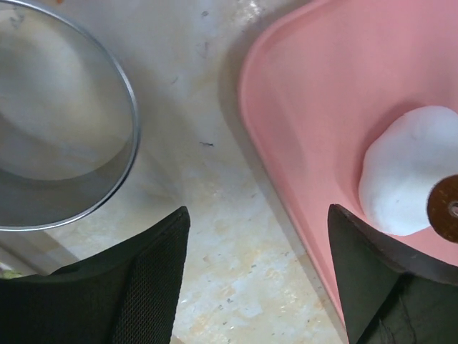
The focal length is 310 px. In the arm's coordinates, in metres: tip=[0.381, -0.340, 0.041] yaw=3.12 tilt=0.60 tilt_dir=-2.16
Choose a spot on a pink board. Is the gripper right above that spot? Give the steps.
Pink board: pixel (357, 60)
Spot straight below the gripper: (247, 195)
Error right in the picture: about 0.059 m
Error up in the picture: about 0.068 m
Picture right, in the arm's axes = (cos(yaw), sin(yaw)) = (cos(3.12), sin(3.12)) = (-1.000, 0.022)
Picture up, in the arm's axes = (-sin(yaw), cos(yaw)) = (-0.022, -1.000)
Move = error right * picture right + error up * picture up = 0.059 * (-1.000, 0.022) + 0.068 * (-0.022, -1.000) = (-0.060, -0.067) m
New position = tip + move = (0.381, -0.340) + (-0.060, -0.067) = (0.321, -0.407) m
Distance to move = sqrt((-0.060)^2 + (-0.067)^2) = 0.090 m
Lined up (within 0.02 m)? 0.090 >= 0.02, so no
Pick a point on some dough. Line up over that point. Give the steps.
Dough: pixel (423, 150)
Spot straight below the gripper: (247, 195)
Error right in the picture: about 0.093 m
Error up in the picture: about 0.023 m
Picture right, in the arm's axes = (cos(yaw), sin(yaw)) = (cos(3.12), sin(3.12)) = (-1.000, 0.022)
Picture up, in the arm's axes = (-sin(yaw), cos(yaw)) = (-0.022, -1.000)
Move = error right * picture right + error up * picture up = 0.093 * (-1.000, 0.022) + 0.023 * (-0.022, -1.000) = (-0.094, -0.021) m
New position = tip + move = (0.381, -0.340) + (-0.094, -0.021) = (0.287, -0.361) m
Distance to move = sqrt((-0.094)^2 + (-0.021)^2) = 0.096 m
Lined up before moving (within 0.02 m)? 0.096 >= 0.02, so no
